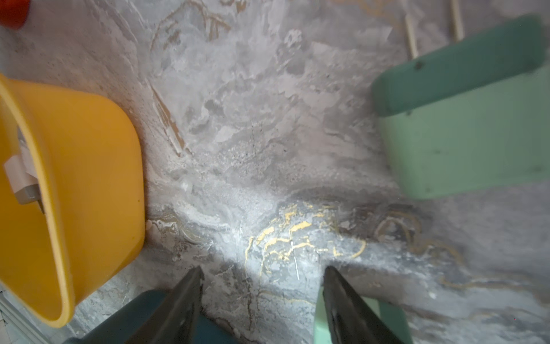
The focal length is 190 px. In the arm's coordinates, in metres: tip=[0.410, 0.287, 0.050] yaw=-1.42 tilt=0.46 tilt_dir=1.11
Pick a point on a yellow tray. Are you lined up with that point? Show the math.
Yellow tray: at (64, 251)
Where the gripper would land: (286, 243)
Offset right in the picture ≈ -0.108 m
Offset up in the picture ≈ 0.005 m, after correcting for the viewing angle (in raw pixels, the point is below the landing spot)
Picture right, in the arm's axes = (cos(yaw), sin(yaw)) = (cos(-1.42), sin(-1.42)) = (0.150, -0.989)
Picture up, in the arm's axes = (-sin(yaw), cos(yaw)) = (0.989, 0.150)
Move = offset right · picture right + offset up · picture up = -0.108 · (0.150, -0.989) + 0.005 · (0.989, 0.150) = (-0.011, 0.108) m
Goal = tip + move = (0.410, 0.287) + (-0.011, 0.108) = (0.399, 0.395) m
Distance to move = √((-0.011)² + 0.108²) = 0.109 m
Lined up (within 0.02 m)? 0.109 ≥ 0.02, so no
